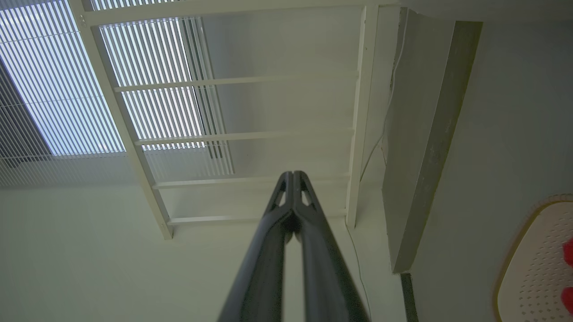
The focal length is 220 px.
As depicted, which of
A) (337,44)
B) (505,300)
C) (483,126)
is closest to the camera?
(505,300)

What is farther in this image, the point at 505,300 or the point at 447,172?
the point at 447,172

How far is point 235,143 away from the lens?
103.8 cm

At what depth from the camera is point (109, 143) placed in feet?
3.598

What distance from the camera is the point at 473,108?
0.549m

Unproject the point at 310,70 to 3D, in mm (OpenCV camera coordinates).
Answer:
(98, -366, 902)

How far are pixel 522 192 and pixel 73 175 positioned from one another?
69.77 inches

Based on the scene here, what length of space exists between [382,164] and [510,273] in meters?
0.710

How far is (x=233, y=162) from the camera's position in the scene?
1079 mm

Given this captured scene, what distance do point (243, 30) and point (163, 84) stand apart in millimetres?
359

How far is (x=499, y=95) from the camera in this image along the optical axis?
0.474m

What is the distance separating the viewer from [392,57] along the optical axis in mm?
837

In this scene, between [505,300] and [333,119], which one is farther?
[333,119]

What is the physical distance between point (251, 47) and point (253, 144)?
0.411 m

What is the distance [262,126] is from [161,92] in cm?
42.2

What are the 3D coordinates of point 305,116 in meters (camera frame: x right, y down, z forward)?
(0.086, -0.194, 0.996)

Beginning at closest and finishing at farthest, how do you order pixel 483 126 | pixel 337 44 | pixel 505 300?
pixel 505 300
pixel 483 126
pixel 337 44

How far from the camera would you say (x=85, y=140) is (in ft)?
3.564

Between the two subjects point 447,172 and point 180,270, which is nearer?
point 447,172

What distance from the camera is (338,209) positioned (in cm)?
96.5

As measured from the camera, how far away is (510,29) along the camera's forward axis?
432 mm

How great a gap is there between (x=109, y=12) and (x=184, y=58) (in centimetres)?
23.1

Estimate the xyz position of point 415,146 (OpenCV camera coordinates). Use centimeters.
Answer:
(42.2, -4.4, 71.0)
